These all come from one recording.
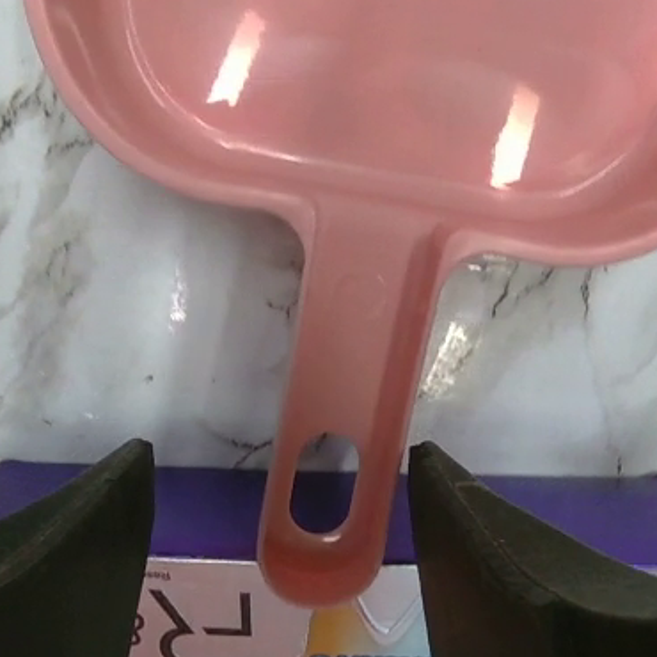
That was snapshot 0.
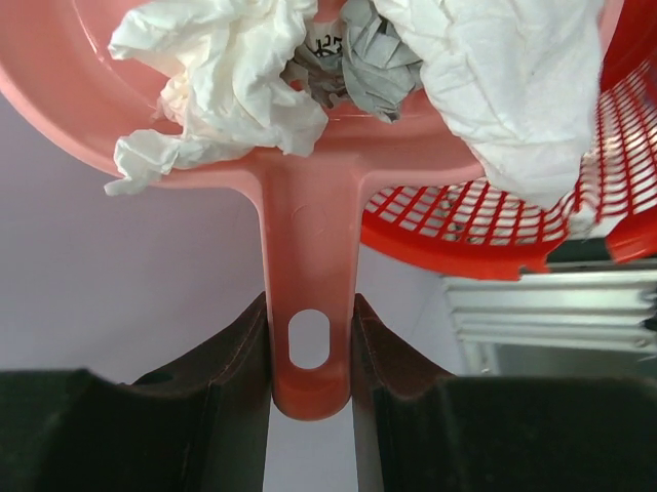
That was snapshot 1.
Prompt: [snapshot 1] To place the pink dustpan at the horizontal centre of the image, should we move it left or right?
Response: right

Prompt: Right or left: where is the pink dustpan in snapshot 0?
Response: right

